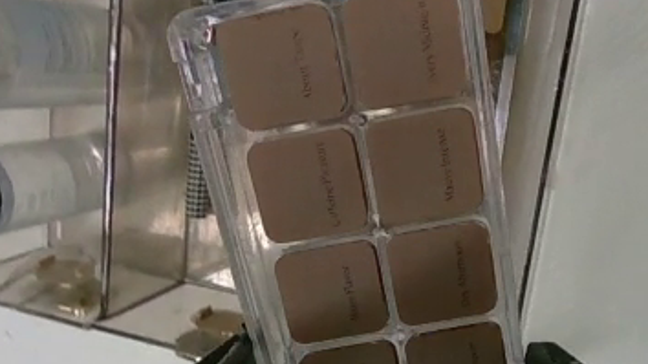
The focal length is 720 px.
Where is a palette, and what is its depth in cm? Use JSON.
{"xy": [339, 97], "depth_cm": 11.9}
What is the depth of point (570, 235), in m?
0.286
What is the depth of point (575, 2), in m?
0.266
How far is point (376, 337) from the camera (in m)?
0.135
